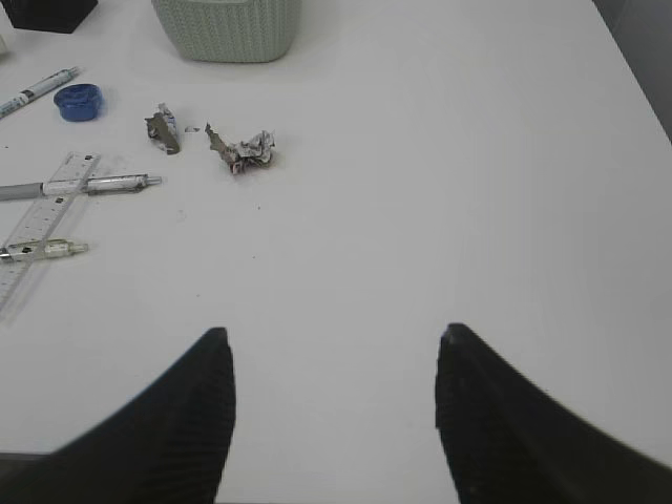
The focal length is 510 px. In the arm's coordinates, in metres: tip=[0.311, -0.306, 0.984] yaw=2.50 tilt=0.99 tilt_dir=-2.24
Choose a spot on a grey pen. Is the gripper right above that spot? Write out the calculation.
Grey pen: pixel (127, 183)
Spot straight below the gripper: (317, 475)
Gap right in the picture ≈ -0.161 m
Gap up in the picture ≈ 0.232 m
Picture right, in the arm's axes = (cos(yaw), sin(yaw)) = (cos(2.50), sin(2.50)) = (-0.801, 0.598)
Picture up, in the arm's axes = (-sin(yaw), cos(yaw)) = (-0.598, -0.801)
Move = gap right × picture right + gap up × picture up = -0.161 × (-0.801, 0.598) + 0.232 × (-0.598, -0.801) = (-0.010, -0.282) m
New position = tip + move = (0.311, -0.306) + (-0.010, -0.282) = (0.301, -0.588) m
Length of the move = √((-0.010)² + (-0.282)²) = 0.282 m
Lined up (within 0.02 m)? 0.282 ≥ 0.02, so no
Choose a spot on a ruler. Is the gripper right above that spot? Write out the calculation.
Ruler: pixel (36, 226)
Spot straight below the gripper: (317, 475)
Gap right in the picture ≈ -0.220 m
Gap up in the picture ≈ 0.184 m
Picture right, in the arm's axes = (cos(yaw), sin(yaw)) = (cos(2.50), sin(2.50)) = (-0.801, 0.598)
Picture up, in the arm's axes = (-sin(yaw), cos(yaw)) = (-0.598, -0.801)
Move = gap right × picture right + gap up × picture up = -0.220 × (-0.801, 0.598) + 0.184 × (-0.598, -0.801) = (0.066, -0.279) m
New position = tip + move = (0.311, -0.306) + (0.066, -0.279) = (0.377, -0.585) m
Length of the move = √(0.066² + (-0.279)²) = 0.287 m
Lined up (within 0.02 m)? 0.287 ≥ 0.02, so no
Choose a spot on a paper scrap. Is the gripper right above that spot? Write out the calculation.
Paper scrap: pixel (255, 152)
Spot straight below the gripper: (317, 475)
Gap right in the picture ≈ -0.054 m
Gap up in the picture ≈ 0.265 m
Picture right, in the arm's axes = (cos(yaw), sin(yaw)) = (cos(2.50), sin(2.50)) = (-0.801, 0.598)
Picture up, in the arm's axes = (-sin(yaw), cos(yaw)) = (-0.598, -0.801)
Move = gap right × picture right + gap up × picture up = -0.054 × (-0.801, 0.598) + 0.265 × (-0.598, -0.801) = (-0.115, -0.245) m
New position = tip + move = (0.311, -0.306) + (-0.115, -0.245) = (0.196, -0.551) m
Length of the move = √((-0.115)² + (-0.245)²) = 0.271 m
Lined up (within 0.02 m)? 0.271 ≥ 0.02, so no
